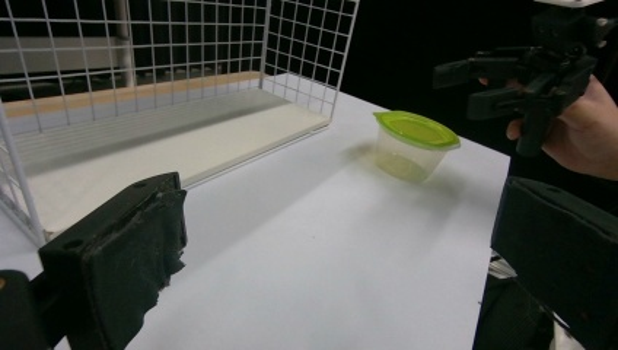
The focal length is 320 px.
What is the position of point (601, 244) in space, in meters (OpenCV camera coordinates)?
(0.058, 0.014, 0.062)

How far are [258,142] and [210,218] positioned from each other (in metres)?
0.139

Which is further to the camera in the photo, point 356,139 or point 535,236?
point 356,139

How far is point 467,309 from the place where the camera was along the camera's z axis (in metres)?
0.248

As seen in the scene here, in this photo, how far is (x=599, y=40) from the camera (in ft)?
0.858

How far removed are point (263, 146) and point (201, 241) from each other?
162mm

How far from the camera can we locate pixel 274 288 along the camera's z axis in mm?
232

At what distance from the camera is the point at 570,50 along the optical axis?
280 mm

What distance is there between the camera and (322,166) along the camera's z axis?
40.1cm

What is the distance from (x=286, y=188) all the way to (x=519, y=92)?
0.244m

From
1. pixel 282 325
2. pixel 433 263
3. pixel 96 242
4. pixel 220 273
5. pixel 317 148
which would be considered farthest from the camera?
pixel 317 148

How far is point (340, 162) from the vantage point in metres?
0.421

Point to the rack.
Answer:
(175, 94)

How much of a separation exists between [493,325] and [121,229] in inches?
11.49

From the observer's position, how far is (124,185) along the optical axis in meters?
0.275

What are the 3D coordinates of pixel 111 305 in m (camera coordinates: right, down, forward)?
(-0.039, 0.026, 0.062)

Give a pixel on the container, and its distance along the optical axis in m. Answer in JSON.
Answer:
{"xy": [414, 145], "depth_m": 0.385}

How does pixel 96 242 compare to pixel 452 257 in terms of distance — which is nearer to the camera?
pixel 96 242

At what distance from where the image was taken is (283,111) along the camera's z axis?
498mm
